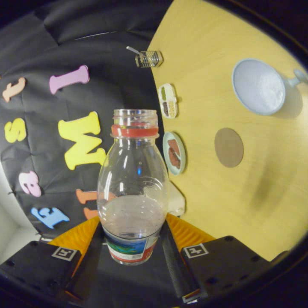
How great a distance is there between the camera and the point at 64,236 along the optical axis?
7.3 centimetres

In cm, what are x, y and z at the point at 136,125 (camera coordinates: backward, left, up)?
(-8.8, 1.1, 2.1)

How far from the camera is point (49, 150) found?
76.4 cm

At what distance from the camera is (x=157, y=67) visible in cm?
59.6

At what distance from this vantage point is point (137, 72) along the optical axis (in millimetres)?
732

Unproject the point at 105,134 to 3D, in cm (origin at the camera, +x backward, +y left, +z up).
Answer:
(-78.0, 27.8, 13.7)

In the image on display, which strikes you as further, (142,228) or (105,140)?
(105,140)

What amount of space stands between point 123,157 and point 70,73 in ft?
3.233

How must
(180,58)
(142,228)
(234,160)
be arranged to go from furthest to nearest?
(180,58) → (234,160) → (142,228)

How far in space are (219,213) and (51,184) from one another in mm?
1062

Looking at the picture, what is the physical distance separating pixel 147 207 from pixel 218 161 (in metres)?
0.348

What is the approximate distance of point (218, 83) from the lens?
29.0 cm

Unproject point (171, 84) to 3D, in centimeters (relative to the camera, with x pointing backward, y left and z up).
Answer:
(-52.8, -8.9, 34.0)

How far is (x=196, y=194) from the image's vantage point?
517 mm

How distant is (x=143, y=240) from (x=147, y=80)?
35.05 inches

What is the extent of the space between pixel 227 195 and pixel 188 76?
0.442 meters

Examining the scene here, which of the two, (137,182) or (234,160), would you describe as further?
(234,160)

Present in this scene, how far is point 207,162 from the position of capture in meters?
0.437

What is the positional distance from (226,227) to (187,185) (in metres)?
0.286

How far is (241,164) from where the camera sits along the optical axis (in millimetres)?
293

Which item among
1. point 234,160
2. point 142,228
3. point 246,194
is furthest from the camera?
point 234,160

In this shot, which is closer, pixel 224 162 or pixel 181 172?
pixel 224 162

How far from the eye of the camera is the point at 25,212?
802 millimetres
